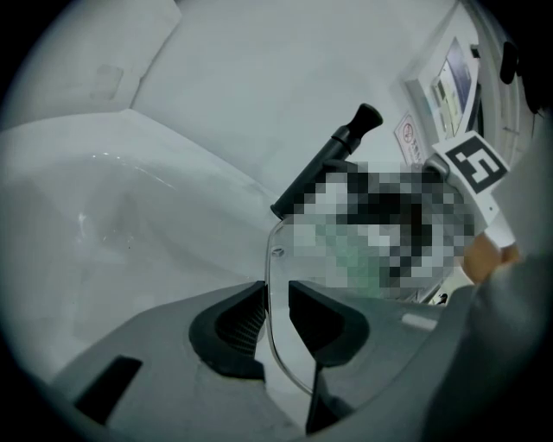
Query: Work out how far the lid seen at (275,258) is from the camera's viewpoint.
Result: About 185 mm.
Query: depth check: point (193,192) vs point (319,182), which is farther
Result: Point (319,182).
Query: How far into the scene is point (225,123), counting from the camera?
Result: About 210 mm.
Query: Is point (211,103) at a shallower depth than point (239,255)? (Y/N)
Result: N.
